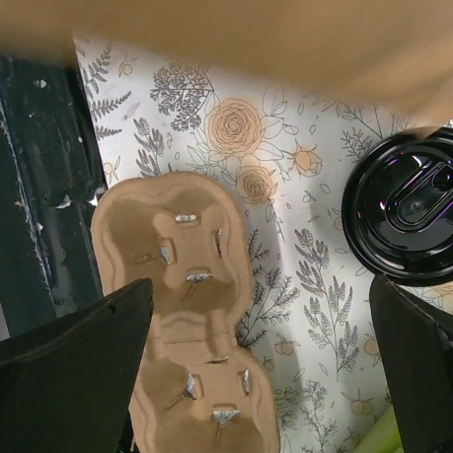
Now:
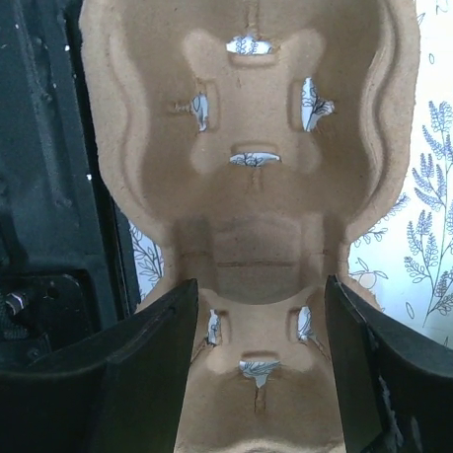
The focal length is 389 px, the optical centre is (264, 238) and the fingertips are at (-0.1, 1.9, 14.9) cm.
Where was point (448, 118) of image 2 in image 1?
[309, 238]
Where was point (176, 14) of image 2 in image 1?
[142, 212]
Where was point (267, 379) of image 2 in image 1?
[227, 423]
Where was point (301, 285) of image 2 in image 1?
[211, 353]
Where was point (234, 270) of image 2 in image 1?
[172, 346]
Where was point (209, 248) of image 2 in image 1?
[159, 333]
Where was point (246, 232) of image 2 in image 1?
[175, 323]
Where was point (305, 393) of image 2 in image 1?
[248, 432]
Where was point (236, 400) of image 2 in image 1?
[204, 436]
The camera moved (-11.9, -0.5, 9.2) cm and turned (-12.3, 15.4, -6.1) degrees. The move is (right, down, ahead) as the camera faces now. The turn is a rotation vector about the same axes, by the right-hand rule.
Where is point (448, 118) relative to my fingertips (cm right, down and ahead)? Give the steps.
Match in image 1: (309, 238)
Lens distortion: small
Without the rotation = (309, 238) rotated by (12.3, -15.4, 6.1) degrees = (208, 152)
Shift in x = 208 − 448 = -240 px
Pixels from centre = 208 − 264 = -56 px
Depth = (focal length × move right − pixels from centre × move ahead) / shift = (389 × (-11.9) − (-56) × 9.2) / (-240) = (-4629.1 − (-515.2)) / (-240) = -4113.9 / (-240) = 17.1 cm
Right of the camera = (x − centre x) × depth / focal length = (448 − 264) × 17.1 / 389 = 8.1 cm
Down from the camera = (y − centre y) × depth / focal length = (118 − 238) × 17.1 / 389 = -5.3 cm
Offset = (right, down, depth) − fingertips = (8.1, -5.3, 17.1) − (-0.1, 1.9, 14.9) = (8.2, -7.2, 2.2) cm
Between the fingers? no
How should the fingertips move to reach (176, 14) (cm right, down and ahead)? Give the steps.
Match in image 1: (142, 212)
Lens distortion: small
Without the rotation = (142, 212) rotated by (12.3, -15.4, 6.1) degrees = (13, 94)
Shift in x = 13 − 176 = -163 px
Pixels from centre = 13 − 264 = -251 px
Depth = (focal length × move right − pixels from centre × move ahead) / shift = (389 × (-11.9) − (-251) × 9.2) / (-163) = (-4629.1 − (-2309.2)) / (-163) = -2319.9 / (-163) = 14.2 cm
Right of the camera ≈ -3.3 cm
Down from the camera ≈ -8.3 cm
Offset = (right, down, depth) − fingertips = (-3.3, -8.3, 14.2) − (-0.1, 1.9, 14.9) = (-3.2, -10.2, -0.7) cm
Between the fingers? no
